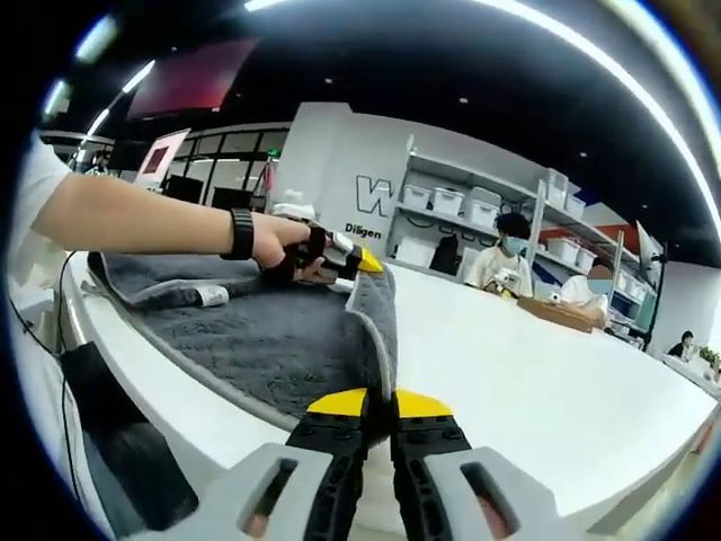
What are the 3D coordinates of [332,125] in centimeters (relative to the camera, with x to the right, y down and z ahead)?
(-51.2, -199.1, 255.2)

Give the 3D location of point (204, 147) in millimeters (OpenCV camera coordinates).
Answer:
(-3595, -2863, 3524)

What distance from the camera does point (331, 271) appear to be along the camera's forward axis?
338mm

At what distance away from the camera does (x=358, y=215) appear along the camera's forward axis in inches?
113.98

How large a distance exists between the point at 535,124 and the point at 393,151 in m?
1.842

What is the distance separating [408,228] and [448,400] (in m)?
2.784

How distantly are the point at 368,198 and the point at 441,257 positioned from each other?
3.787 ft

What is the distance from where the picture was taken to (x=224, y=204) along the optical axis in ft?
10.724

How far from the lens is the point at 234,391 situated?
0.360 ft

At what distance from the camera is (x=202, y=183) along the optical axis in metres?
2.500

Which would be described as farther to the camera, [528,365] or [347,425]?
[528,365]

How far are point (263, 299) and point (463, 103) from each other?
2.909 m

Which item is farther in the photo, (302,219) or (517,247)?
(517,247)

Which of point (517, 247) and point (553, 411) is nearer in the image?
point (553, 411)

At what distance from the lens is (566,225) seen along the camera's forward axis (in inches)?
88.83

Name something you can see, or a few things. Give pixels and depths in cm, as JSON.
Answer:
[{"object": "white table", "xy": [541, 383], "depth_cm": 21.3}]

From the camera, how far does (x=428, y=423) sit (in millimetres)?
77

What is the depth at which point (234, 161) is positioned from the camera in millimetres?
3538
